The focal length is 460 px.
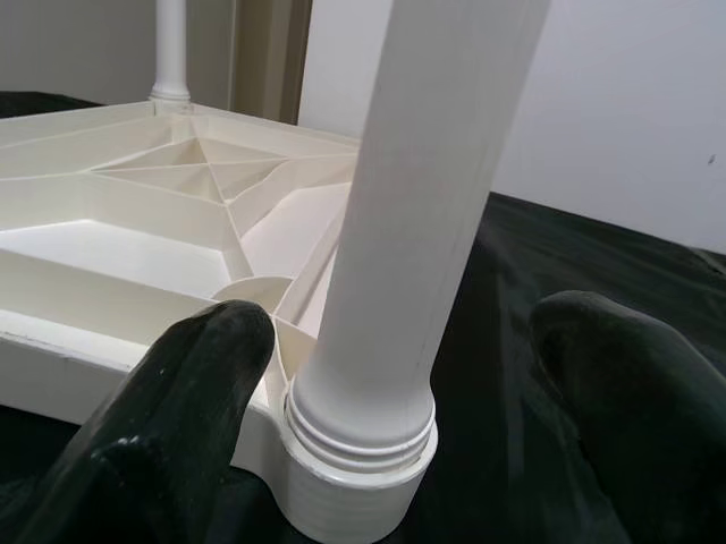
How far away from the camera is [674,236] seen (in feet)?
1.811

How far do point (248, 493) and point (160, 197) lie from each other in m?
0.230

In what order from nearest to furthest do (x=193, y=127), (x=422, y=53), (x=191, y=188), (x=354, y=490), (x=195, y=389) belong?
(x=195, y=389), (x=422, y=53), (x=354, y=490), (x=191, y=188), (x=193, y=127)

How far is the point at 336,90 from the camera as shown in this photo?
23.08 inches

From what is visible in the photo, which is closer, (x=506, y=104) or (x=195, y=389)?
(x=195, y=389)

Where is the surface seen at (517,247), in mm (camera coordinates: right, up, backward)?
(151, 18, -448)

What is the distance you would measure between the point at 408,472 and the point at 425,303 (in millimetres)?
54

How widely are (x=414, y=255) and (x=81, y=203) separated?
0.985 feet

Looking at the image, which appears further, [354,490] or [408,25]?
[354,490]

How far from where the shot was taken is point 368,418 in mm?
130

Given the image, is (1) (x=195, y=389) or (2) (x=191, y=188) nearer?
(1) (x=195, y=389)

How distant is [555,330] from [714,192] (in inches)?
22.72

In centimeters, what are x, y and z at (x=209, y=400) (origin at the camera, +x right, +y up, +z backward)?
(-2.3, -2.0, -6.9)

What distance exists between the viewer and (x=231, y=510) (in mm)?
140

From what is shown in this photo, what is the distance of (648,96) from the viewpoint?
0.513 metres

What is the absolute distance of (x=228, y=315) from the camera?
0.085 metres

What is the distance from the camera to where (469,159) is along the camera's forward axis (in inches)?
4.08

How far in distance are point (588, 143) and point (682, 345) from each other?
547 millimetres

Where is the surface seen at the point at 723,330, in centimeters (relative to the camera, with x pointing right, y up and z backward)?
(28.8, -5.2, -36.5)

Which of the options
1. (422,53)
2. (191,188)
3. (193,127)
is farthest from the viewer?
(193,127)

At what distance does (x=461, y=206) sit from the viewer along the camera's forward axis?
0.108m

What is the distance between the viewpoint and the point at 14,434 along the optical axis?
0.478 ft
